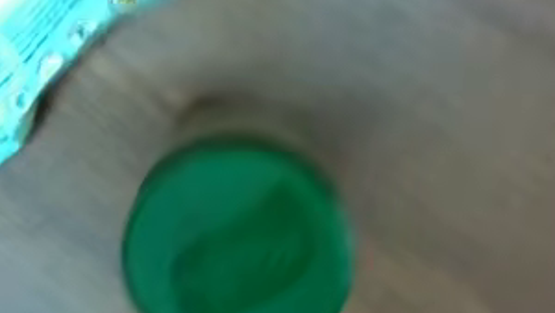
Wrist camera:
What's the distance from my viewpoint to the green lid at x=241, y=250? From the lens, the green lid at x=241, y=250 is about 6.5 in away.
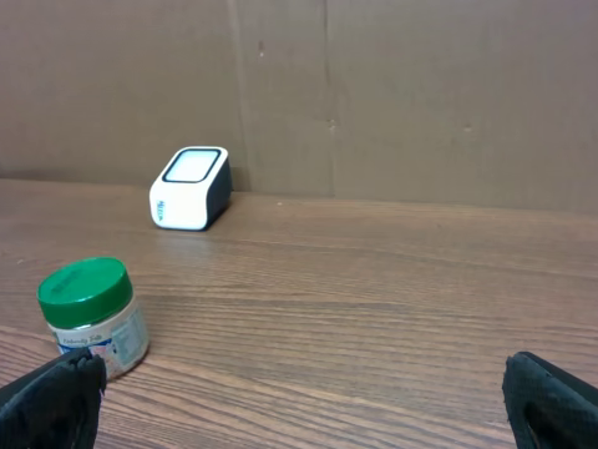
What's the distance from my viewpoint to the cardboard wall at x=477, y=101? From the lens, the cardboard wall at x=477, y=101 is about 20.7 in away.
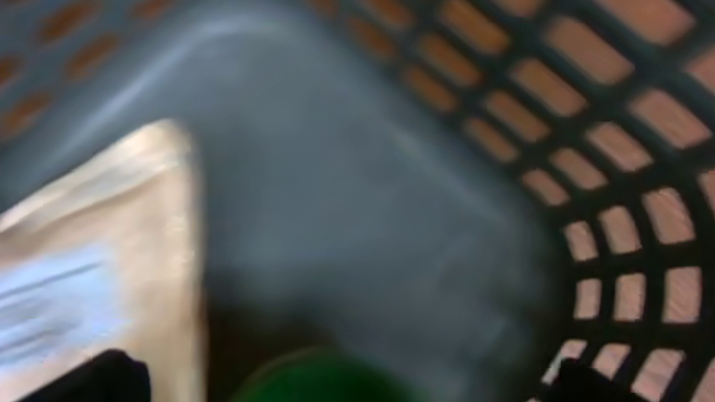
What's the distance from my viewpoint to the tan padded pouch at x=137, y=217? From the lens, the tan padded pouch at x=137, y=217 is about 7.2 in away.
